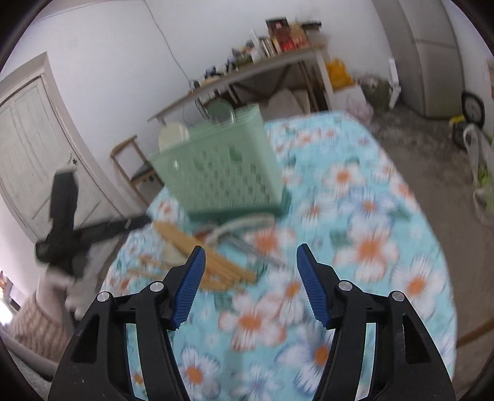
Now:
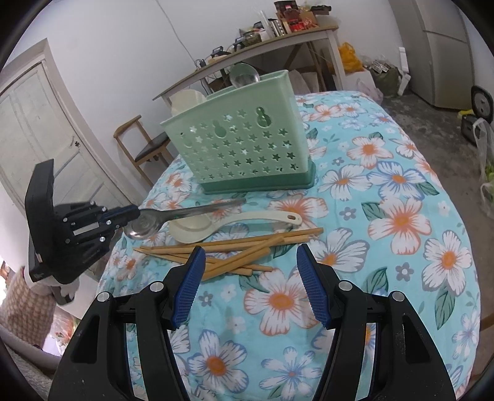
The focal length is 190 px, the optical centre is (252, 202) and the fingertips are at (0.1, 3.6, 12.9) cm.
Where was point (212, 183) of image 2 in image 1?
[196, 211]
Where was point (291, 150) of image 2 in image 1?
[263, 183]
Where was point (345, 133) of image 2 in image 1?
[322, 159]
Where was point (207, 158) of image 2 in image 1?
[190, 188]
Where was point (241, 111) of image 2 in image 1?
[216, 150]
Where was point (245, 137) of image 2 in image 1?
[221, 172]
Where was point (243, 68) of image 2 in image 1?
[220, 107]
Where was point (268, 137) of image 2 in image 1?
[241, 172]
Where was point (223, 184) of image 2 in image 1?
[206, 213]
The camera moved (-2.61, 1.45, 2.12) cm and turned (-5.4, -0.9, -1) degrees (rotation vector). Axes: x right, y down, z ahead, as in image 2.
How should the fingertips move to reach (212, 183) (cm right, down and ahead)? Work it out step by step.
Match in image 1: (196, 211)
Lens distortion: too large to triangulate
Depth by eye ≈ 28.8 cm
Right of the camera = (x - centre x) * depth / focal length = (212 - 252) * 28.8 / 190 = -6.1 cm
Down from the camera = (y - centre y) * depth / focal length = (183 - 202) * 28.8 / 190 = -2.9 cm
Offset = (right, down, depth) - fingertips = (-6.1, -2.9, 28.8) - (0.1, 3.6, 12.9) = (-6.2, -6.5, 15.9) cm
Between the fingers? no
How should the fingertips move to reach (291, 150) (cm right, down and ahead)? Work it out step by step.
Match in image 1: (263, 183)
Lens distortion: too large to triangulate
Depth by eye ≈ 20.4 cm
Right of the camera ≈ 4.4 cm
Down from the camera ≈ -5.8 cm
Offset = (right, down, depth) - fingertips = (4.4, -5.8, 20.4) - (0.1, 3.6, 12.9) = (4.3, -9.4, 7.5) cm
Between the fingers? no
